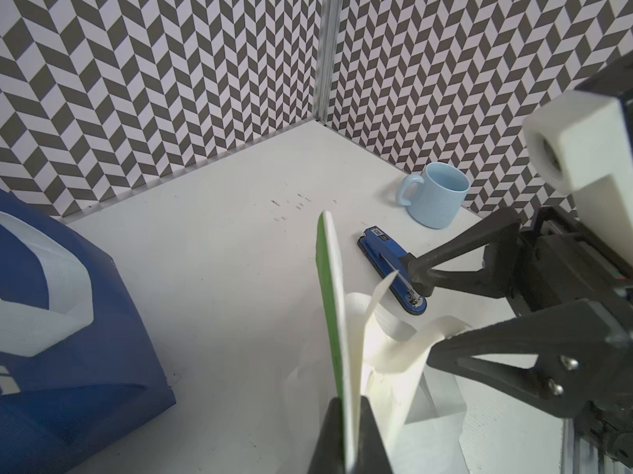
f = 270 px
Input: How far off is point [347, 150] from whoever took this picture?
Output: 26.8 inches
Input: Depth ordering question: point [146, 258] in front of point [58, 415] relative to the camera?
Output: no
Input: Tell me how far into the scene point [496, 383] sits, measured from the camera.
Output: 5.5 inches
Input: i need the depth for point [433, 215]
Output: 20.1 inches
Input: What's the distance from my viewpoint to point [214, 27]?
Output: 18.5 inches
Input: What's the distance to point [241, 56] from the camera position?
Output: 20.9 inches
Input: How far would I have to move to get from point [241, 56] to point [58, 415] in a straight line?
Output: 21.7 inches
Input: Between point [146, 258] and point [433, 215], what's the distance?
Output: 19.5 inches
